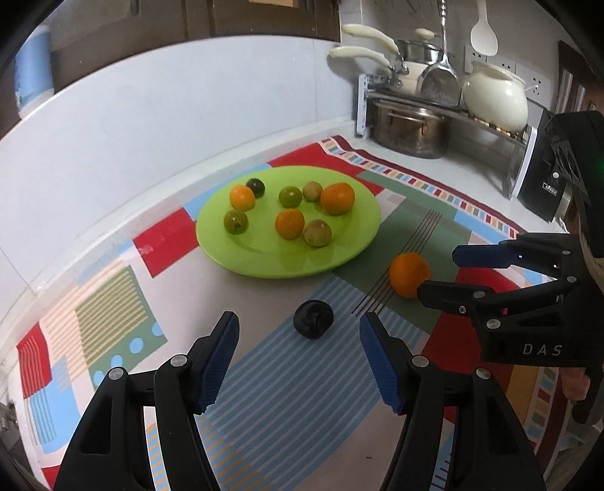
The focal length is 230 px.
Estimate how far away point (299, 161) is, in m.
0.382
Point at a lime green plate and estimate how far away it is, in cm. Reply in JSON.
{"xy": [256, 253], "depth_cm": 23.1}
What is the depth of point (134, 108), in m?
0.184
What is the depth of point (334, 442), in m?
0.117
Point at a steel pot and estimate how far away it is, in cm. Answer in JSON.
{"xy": [416, 132], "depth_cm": 39.1}
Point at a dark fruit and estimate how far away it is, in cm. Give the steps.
Location: (313, 317)
Opposite edges: (299, 333), (326, 303)
Size in the image = sqrt((326 - 299)**2 + (333 - 303)**2) = 40 px
Real size ~ 3.0 cm
Distance from the camera = focal length * real size / size in the image = 230 * 3.0 / 40 = 17.2 cm
